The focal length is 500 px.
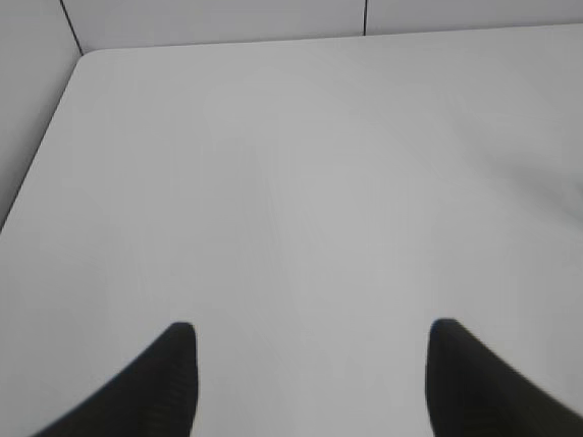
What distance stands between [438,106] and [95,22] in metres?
0.459

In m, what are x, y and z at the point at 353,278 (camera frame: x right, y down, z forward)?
(0.052, 0.051, 0.423)

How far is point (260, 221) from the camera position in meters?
0.472

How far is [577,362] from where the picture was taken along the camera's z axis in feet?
1.197

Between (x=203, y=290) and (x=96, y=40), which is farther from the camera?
(x=96, y=40)

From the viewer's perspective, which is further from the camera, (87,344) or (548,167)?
(548,167)

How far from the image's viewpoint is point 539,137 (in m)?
0.532

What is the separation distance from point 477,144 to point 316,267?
23.4 cm

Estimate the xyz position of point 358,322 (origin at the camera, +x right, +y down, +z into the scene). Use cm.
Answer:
(5.3, 8.2, 39.5)

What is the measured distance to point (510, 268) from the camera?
42.3 centimetres

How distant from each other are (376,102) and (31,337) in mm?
424

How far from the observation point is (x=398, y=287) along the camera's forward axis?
1.364ft

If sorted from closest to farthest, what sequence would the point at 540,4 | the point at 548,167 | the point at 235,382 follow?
the point at 235,382 → the point at 548,167 → the point at 540,4

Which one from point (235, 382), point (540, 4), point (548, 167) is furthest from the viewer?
point (540, 4)

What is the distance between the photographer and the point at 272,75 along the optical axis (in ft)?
2.078

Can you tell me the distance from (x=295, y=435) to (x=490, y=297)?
189 mm

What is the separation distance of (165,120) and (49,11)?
0.694 feet

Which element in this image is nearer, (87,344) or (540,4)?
(87,344)

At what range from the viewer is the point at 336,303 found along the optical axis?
409 millimetres

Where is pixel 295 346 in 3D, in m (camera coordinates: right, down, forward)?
(0.003, 0.098, 0.385)

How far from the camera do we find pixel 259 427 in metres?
0.346

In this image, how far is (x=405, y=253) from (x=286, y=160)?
0.165 m

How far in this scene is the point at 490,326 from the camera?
0.388 m
